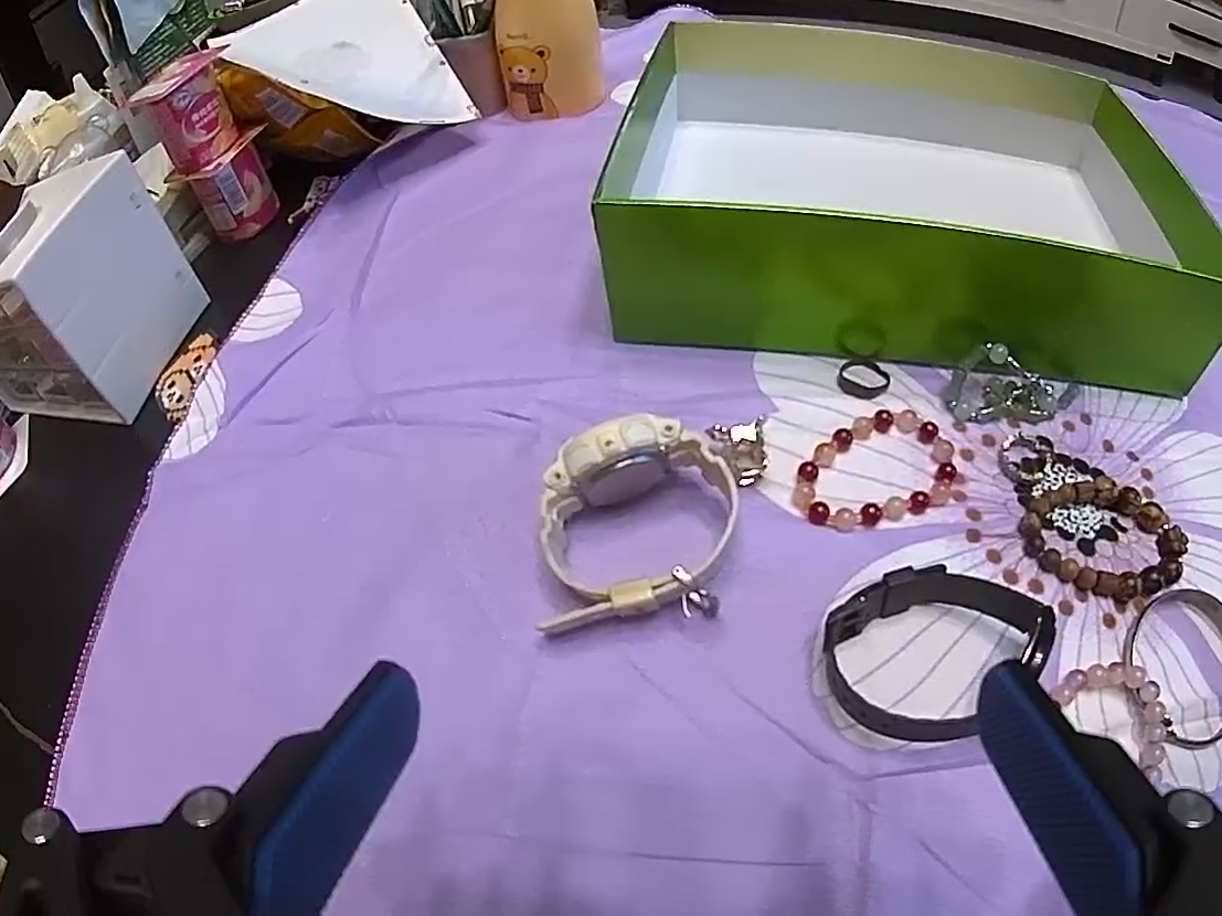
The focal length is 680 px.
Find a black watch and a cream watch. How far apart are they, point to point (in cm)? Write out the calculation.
Black watch: at (901, 589), depth ≈ 21.2 cm
Cream watch: at (618, 460), depth ≈ 21.4 cm
Difference in the image plane ≈ 10.1 cm
Depth difference = 21.4 - 21.2 = 0.2 cm
Straight-line distance = √(difference in the image plane² + depth difference²) = √(10.1² + 0.2²) = 10.1 cm
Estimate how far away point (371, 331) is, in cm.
29.9
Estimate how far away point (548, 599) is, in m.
0.224
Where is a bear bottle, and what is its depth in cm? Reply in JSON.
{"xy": [544, 17], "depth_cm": 35.1}
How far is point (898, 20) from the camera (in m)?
1.565
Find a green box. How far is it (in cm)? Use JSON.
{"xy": [778, 171], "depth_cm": 36.0}
